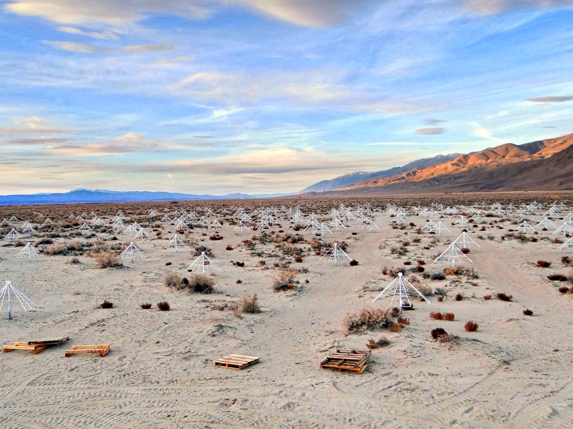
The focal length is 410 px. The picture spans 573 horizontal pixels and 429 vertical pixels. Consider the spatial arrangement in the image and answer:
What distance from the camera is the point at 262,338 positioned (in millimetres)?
13316

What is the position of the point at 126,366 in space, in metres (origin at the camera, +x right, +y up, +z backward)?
(-4.27, -4.05, -10.77)

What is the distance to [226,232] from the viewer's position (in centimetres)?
4285

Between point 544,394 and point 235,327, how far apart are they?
8828 millimetres

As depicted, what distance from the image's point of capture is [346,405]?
8764 mm

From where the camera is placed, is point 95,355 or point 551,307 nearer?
point 95,355

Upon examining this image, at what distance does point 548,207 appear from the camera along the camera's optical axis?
62.9 metres

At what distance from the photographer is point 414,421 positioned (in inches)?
325

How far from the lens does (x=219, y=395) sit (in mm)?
9185

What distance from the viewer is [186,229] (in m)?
43.7

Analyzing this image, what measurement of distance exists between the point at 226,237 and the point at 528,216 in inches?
1417

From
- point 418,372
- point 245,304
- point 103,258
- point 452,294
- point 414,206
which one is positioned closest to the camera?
point 418,372

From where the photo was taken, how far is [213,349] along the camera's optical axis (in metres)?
12.1

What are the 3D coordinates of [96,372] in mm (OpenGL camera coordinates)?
(-4872, -4040, -10322)

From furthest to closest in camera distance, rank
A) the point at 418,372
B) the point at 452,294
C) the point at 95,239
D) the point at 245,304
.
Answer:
the point at 95,239 → the point at 452,294 → the point at 245,304 → the point at 418,372

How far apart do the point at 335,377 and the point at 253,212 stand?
2282 inches

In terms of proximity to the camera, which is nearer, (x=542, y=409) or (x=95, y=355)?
(x=542, y=409)

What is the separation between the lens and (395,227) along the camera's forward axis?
43.1 m

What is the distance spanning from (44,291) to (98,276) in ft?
11.8

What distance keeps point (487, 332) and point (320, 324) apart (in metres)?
5.40

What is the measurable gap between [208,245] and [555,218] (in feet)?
124

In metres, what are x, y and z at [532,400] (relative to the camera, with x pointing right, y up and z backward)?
(5.32, -4.05, -9.19)

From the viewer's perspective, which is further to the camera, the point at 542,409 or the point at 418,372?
the point at 418,372
